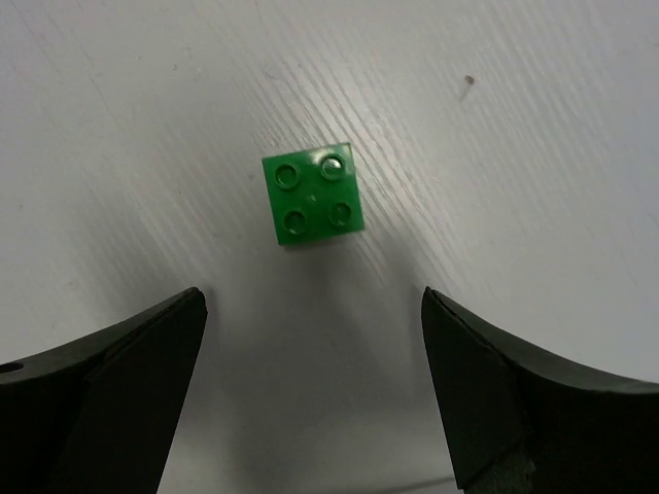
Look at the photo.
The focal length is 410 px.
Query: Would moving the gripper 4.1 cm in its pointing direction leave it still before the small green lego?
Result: no
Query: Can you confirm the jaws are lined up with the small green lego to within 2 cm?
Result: no
